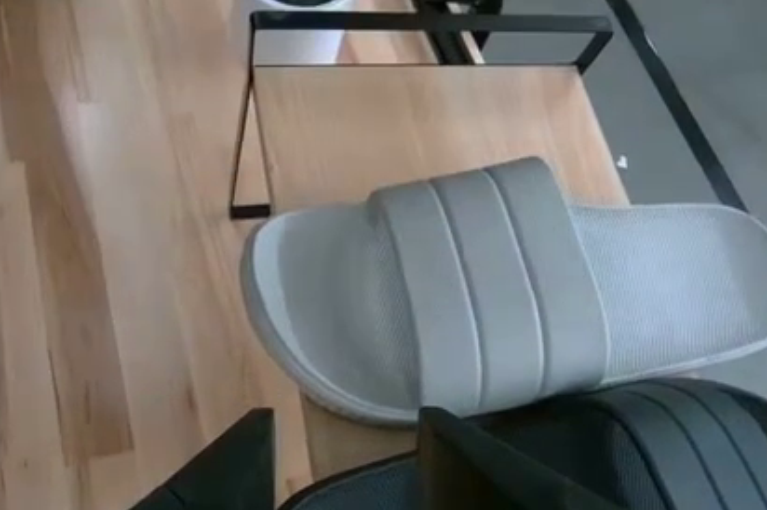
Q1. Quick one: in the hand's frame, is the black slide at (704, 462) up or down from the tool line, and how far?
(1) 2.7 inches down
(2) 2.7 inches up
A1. 1

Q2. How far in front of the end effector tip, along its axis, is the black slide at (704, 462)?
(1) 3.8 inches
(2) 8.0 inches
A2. 1

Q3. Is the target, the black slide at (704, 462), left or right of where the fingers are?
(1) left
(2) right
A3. 2

